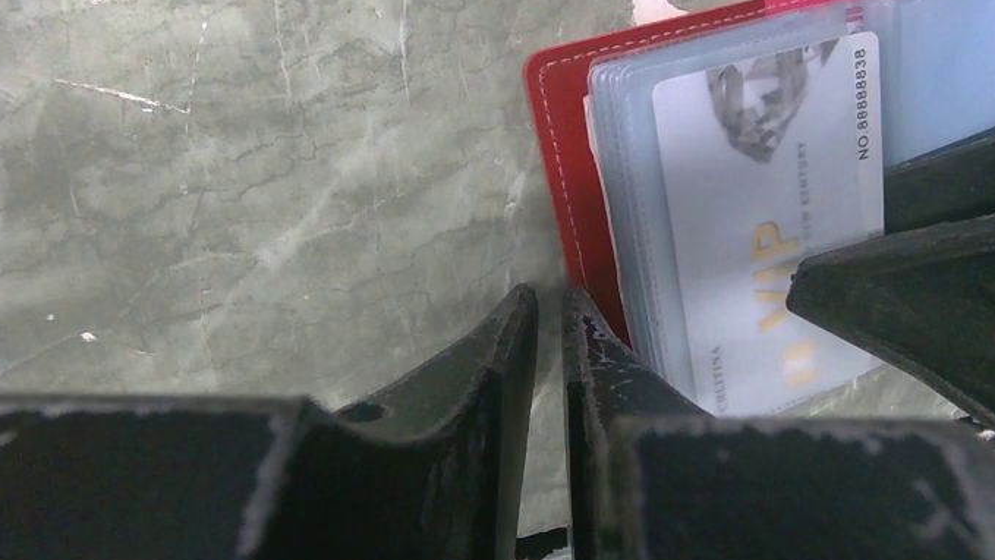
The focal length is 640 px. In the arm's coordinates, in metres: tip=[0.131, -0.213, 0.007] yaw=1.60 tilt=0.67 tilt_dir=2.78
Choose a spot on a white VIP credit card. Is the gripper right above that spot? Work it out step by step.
White VIP credit card: at (767, 119)
Going straight down, the gripper lands at: (543, 291)
Offset right in the image ≈ 0.044 m
Offset up in the image ≈ 0.043 m
Image right, in the arm's axes = (cos(yaw), sin(yaw)) = (cos(1.60), sin(1.60)) = (-0.029, 1.000)
Image up, in the arm's axes = (-sin(yaw), cos(yaw)) = (-1.000, -0.029)
Move = offset right × image right + offset up × image up = 0.044 × (-0.029, 1.000) + 0.043 × (-1.000, -0.029) = (-0.044, 0.043) m
Target = tip + move = (0.131, -0.213) + (-0.044, 0.043) = (0.087, -0.170) m
Length of the move = √((-0.044)² + 0.043²) = 0.062 m
Lined up (within 0.02 m)? 0.062 ≥ 0.02, so no
